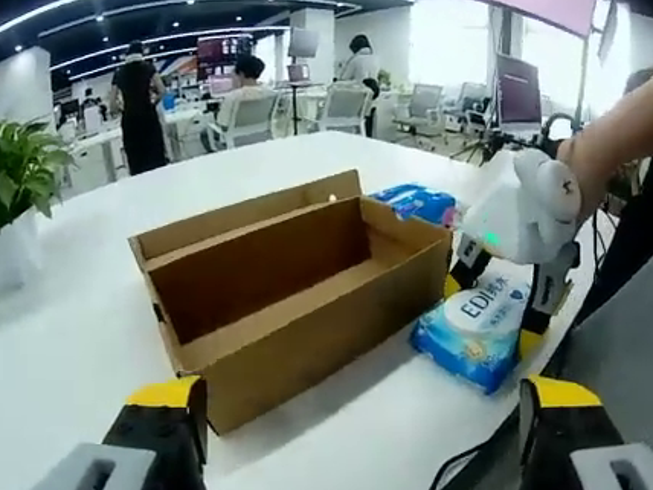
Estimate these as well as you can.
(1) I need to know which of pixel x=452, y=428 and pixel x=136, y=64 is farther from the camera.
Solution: Pixel x=136, y=64
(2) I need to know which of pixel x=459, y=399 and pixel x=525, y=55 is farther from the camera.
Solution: Pixel x=525, y=55
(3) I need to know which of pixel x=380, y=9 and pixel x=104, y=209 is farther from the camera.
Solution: Pixel x=380, y=9
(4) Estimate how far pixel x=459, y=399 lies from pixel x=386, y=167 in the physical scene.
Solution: About 0.700 m
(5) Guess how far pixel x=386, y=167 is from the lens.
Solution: About 0.852 m
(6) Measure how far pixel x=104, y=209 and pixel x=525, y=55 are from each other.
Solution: About 4.956 m
